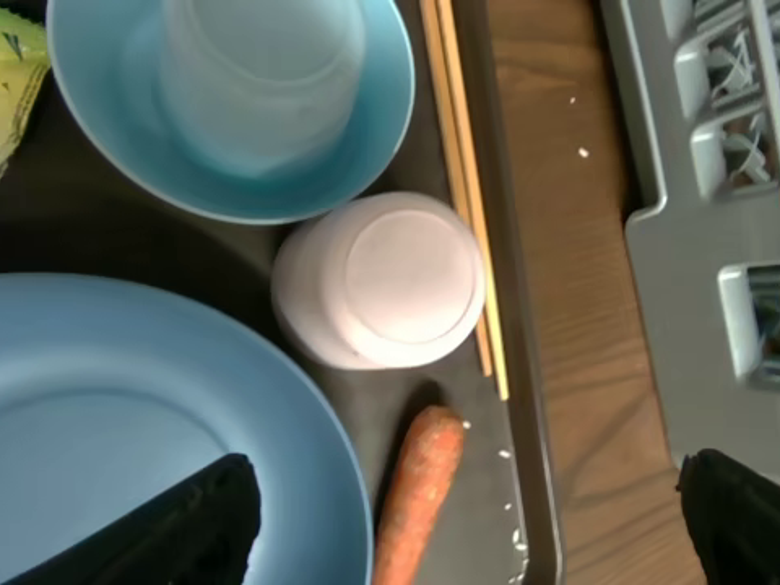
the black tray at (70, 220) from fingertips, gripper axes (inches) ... left: 6.0, up: 0.4, forward: 4.8
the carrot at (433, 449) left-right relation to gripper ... left
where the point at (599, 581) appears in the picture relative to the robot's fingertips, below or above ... below
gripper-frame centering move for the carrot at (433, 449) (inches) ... left: 0.6, down: 3.6
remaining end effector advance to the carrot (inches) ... 4.3
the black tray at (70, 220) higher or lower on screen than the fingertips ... higher
